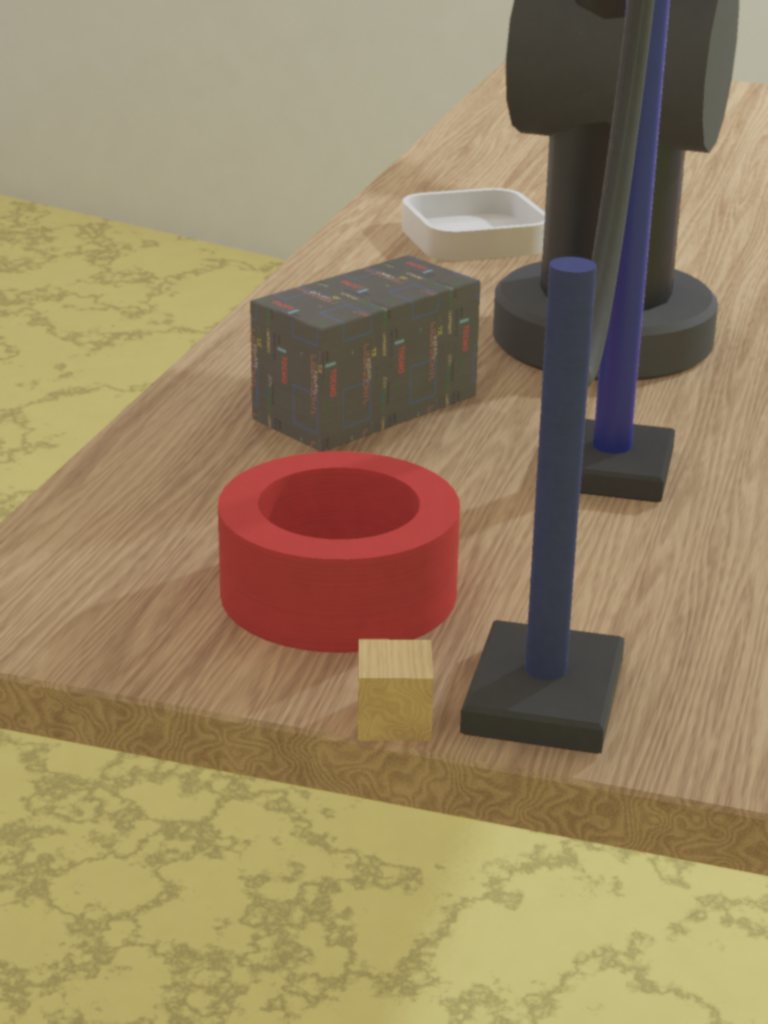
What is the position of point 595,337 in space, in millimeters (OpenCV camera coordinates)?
(93, -77, 793)

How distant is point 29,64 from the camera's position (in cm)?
429.0

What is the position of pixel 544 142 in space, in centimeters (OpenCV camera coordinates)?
(14.2, -32.8, 160.0)

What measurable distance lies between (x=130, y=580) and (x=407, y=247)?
0.53 metres

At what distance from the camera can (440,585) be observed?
32.65 inches

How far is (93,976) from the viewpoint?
76.89 inches

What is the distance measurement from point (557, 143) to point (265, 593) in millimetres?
414

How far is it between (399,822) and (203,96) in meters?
2.30

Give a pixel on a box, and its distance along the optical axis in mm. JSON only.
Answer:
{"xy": [363, 350], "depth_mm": 1002}

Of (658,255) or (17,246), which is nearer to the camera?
(658,255)

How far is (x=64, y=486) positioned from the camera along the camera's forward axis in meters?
0.96

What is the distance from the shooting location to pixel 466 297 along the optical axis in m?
1.05

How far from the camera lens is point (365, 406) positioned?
1.02m

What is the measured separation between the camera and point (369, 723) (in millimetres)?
750

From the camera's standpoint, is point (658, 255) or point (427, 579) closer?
point (427, 579)

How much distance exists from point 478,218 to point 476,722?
710mm

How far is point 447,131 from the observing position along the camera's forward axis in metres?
1.63

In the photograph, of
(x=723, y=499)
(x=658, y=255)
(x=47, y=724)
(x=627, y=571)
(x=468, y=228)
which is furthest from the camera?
(x=468, y=228)
